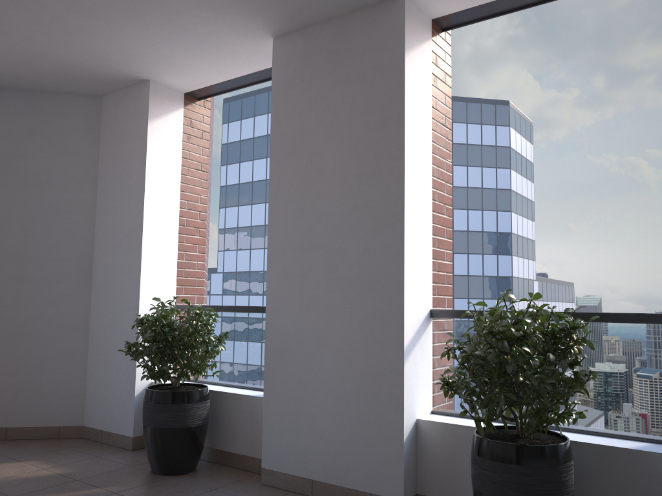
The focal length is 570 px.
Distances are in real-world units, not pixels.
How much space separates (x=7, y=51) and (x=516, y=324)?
3.94 metres

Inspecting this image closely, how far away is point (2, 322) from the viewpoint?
467 cm

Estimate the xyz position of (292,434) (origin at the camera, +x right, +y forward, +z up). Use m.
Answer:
(-0.23, 3.47, -1.13)

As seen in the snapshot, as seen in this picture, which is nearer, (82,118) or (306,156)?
(306,156)

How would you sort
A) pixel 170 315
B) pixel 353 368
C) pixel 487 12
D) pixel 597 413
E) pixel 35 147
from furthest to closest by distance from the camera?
pixel 35 147, pixel 170 315, pixel 487 12, pixel 353 368, pixel 597 413

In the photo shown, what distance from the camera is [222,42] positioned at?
3927 mm

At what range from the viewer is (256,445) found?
3.82m

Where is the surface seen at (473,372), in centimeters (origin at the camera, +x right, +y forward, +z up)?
(68, 271, -59)

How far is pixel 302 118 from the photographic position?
365 cm

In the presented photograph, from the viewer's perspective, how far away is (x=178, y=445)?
3.69 meters

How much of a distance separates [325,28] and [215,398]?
8.59 ft

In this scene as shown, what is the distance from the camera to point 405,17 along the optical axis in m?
3.27

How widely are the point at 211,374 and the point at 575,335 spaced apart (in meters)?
2.80

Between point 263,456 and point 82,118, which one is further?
point 82,118

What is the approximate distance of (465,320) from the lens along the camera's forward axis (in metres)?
3.27

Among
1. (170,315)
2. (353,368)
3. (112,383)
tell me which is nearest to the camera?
(353,368)

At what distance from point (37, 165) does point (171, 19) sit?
6.73ft

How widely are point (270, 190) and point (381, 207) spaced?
86 cm

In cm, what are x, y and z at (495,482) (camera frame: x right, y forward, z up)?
(70, 243, -100)

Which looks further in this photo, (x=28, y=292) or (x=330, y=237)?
(x=28, y=292)

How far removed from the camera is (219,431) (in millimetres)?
4024

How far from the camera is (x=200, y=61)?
4.25m

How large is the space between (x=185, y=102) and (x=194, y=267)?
1.41 m
